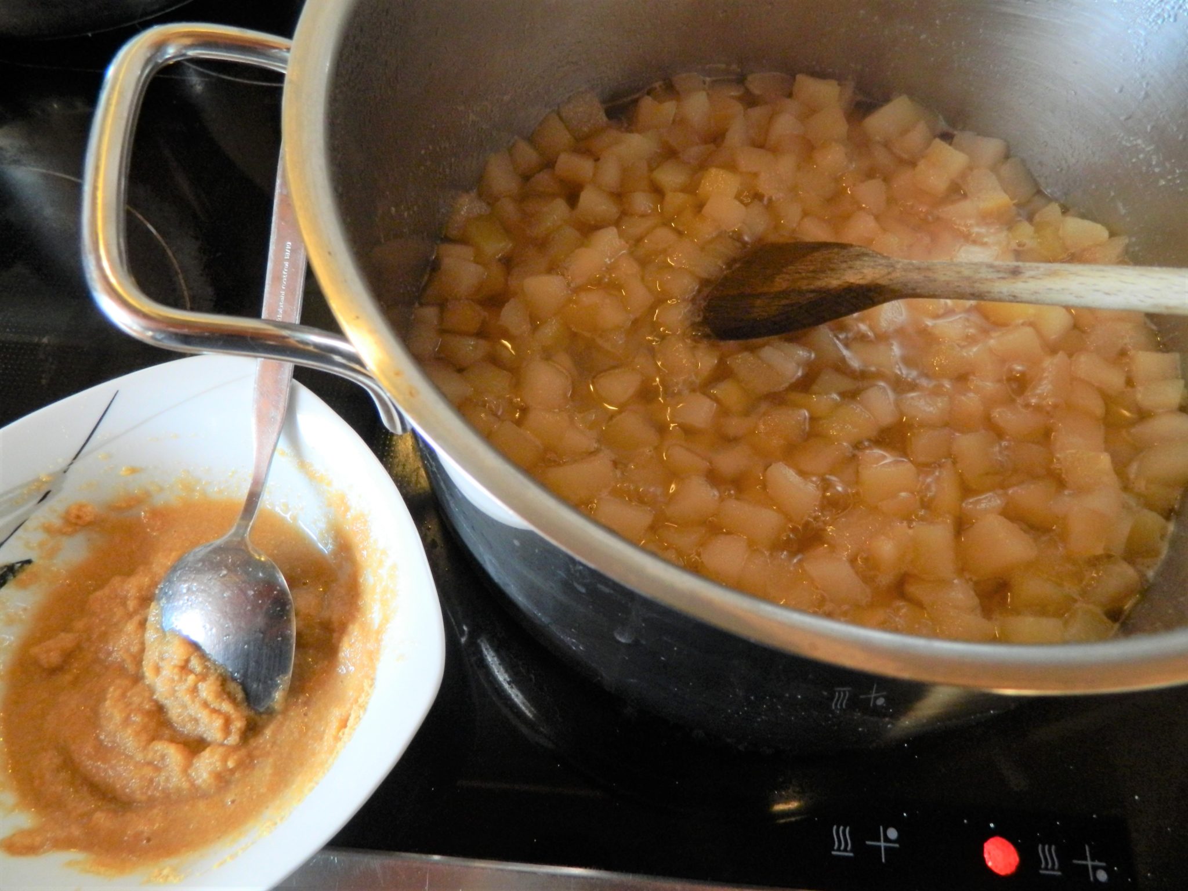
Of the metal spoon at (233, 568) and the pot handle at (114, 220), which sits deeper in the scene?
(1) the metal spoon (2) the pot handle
1
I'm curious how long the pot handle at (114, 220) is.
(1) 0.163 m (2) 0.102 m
2
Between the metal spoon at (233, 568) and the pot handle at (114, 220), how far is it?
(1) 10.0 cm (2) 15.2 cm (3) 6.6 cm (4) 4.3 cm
1
